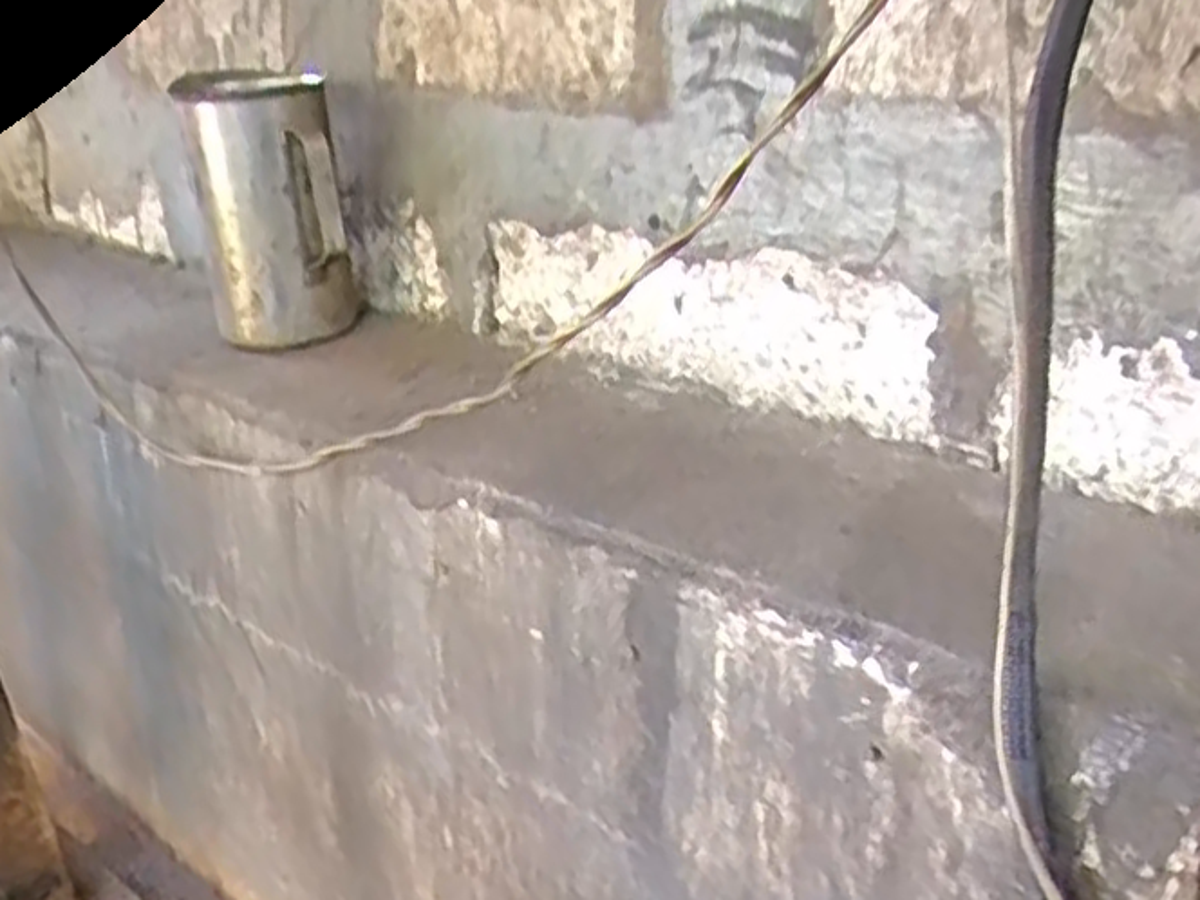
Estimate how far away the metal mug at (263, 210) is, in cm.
92.7
